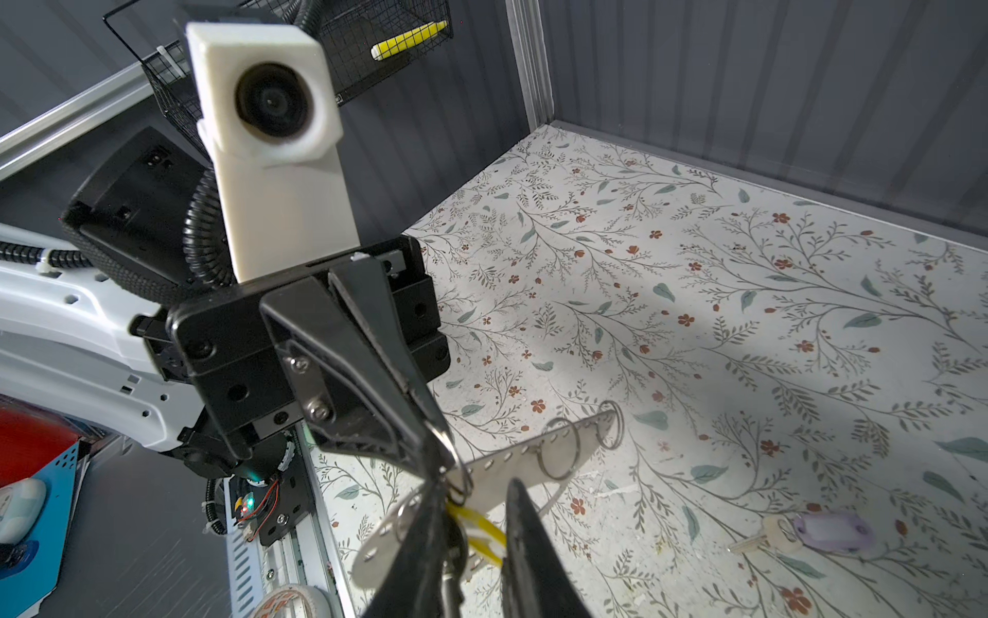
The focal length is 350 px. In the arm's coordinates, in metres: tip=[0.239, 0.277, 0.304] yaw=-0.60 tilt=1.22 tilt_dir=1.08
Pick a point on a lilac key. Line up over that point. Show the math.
Lilac key: pixel (839, 531)
Going straight down, the gripper lands at: (580, 600)
Offset right in the image ≈ 0.205 m
Offset up in the image ≈ 0.036 m
Image right, in the arm's axes = (cos(yaw), sin(yaw)) = (cos(-0.60), sin(-0.60)) = (0.825, -0.565)
Image up, in the arm's axes = (-sin(yaw), cos(yaw)) = (0.565, 0.825)
Move = offset right × image right + offset up × image up = 0.205 × (0.825, -0.565) + 0.036 × (0.565, 0.825) = (0.189, -0.086) m
Target = tip + move = (0.239, 0.277) + (0.189, -0.086) = (0.428, 0.191) m
Length of the move = √(0.189² + (-0.086)²) = 0.208 m
Lined up before the move (within 0.02 m)? 0.208 ≥ 0.02, so no
